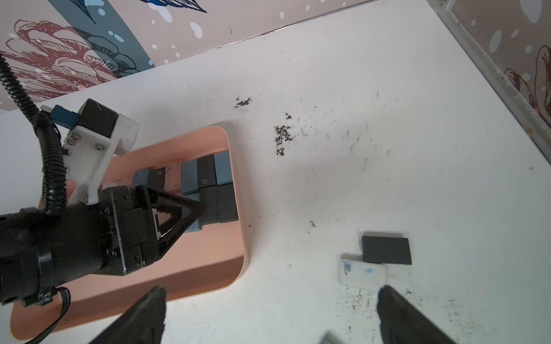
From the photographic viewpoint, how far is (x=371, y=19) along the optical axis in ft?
1.226

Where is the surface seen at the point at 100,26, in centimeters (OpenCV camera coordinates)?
(-31.1, -24.1, 37.7)

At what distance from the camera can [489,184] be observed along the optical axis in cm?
24.3

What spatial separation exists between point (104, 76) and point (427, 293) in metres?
0.638

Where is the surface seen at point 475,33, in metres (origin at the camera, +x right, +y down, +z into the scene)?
(0.342, -0.220, 0.375)

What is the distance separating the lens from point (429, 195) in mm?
248

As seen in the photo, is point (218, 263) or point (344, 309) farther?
point (218, 263)

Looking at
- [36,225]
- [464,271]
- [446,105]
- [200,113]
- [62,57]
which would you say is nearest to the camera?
[36,225]

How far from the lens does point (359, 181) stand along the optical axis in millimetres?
268

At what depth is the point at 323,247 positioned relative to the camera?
244mm

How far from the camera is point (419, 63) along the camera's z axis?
322 millimetres

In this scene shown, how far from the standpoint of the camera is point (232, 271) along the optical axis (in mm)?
247

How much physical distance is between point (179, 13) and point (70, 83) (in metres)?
0.286

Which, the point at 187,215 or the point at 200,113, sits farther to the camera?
the point at 200,113

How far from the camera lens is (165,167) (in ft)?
1.010

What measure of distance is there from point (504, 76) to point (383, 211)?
0.306m

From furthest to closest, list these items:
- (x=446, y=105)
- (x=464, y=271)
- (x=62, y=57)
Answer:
(x=62, y=57)
(x=446, y=105)
(x=464, y=271)

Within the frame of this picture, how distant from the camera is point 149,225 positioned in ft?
0.597

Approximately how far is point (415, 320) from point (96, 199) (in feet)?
0.745

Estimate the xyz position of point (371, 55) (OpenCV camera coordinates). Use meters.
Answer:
(0.151, -0.170, 0.342)

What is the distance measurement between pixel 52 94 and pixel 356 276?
0.671 m

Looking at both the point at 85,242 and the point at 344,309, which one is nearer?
the point at 85,242

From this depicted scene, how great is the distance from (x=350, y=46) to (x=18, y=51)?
59.4 centimetres
